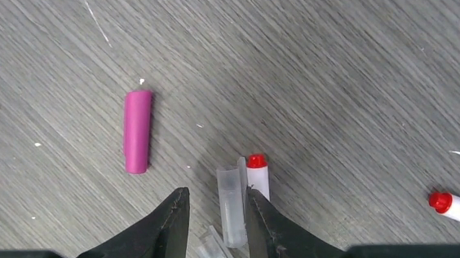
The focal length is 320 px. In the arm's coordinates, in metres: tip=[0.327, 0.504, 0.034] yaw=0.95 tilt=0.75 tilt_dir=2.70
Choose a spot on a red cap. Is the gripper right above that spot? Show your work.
Red cap: at (440, 201)
Spot straight below the gripper: (217, 188)
Error right in the picture ~ 0.099 m
Error up in the picture ~ -0.001 m
Picture right, in the arm's axes = (cos(yaw), sin(yaw)) = (cos(0.95), sin(0.95)) = (0.582, 0.813)
Picture up, in the arm's axes = (-sin(yaw), cos(yaw)) = (-0.813, 0.582)
Move = error right * picture right + error up * picture up = 0.099 * (0.582, 0.813) + (-0.001) * (-0.813, 0.582) = (0.058, 0.080) m
Goal = tip + move = (0.327, 0.504) + (0.058, 0.080) = (0.385, 0.584) m
Length of the move = sqrt(0.058**2 + 0.080**2) = 0.099 m
Lined up (within 0.02 m)? 0.099 >= 0.02, so no
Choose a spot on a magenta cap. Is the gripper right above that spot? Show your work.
Magenta cap: at (137, 109)
Spot straight below the gripper: (217, 188)
Error right in the picture ~ -0.038 m
Error up in the picture ~ 0.039 m
Picture right, in the arm's axes = (cos(yaw), sin(yaw)) = (cos(0.95), sin(0.95)) = (0.582, 0.813)
Picture up, in the arm's axes = (-sin(yaw), cos(yaw)) = (-0.813, 0.582)
Move = error right * picture right + error up * picture up = -0.038 * (0.582, 0.813) + 0.039 * (-0.813, 0.582) = (-0.054, -0.008) m
Goal = tip + move = (0.327, 0.504) + (-0.054, -0.008) = (0.273, 0.496) m
Length of the move = sqrt((-0.054)**2 + (-0.008)**2) = 0.055 m
Lined up (within 0.02 m)? 0.055 >= 0.02, so no
